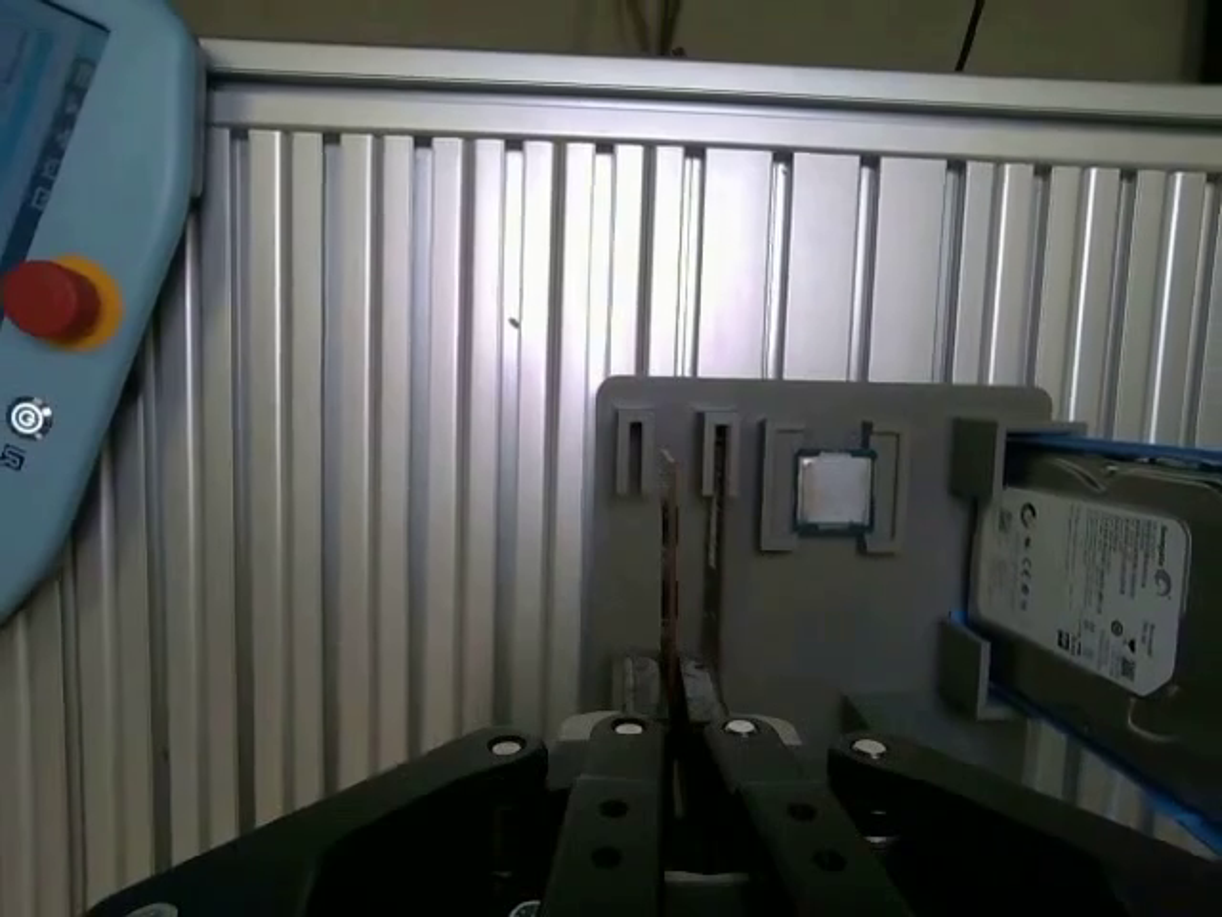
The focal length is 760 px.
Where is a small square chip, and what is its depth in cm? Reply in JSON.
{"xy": [835, 493], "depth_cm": 32.6}
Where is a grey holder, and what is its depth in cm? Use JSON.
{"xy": [800, 633], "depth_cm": 34.3}
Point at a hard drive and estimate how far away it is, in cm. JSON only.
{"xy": [1087, 583], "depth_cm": 26.2}
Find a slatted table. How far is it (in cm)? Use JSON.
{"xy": [382, 383], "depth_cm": 33.7}
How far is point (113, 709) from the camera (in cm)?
35.0
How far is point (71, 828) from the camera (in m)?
0.35
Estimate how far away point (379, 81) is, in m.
0.32
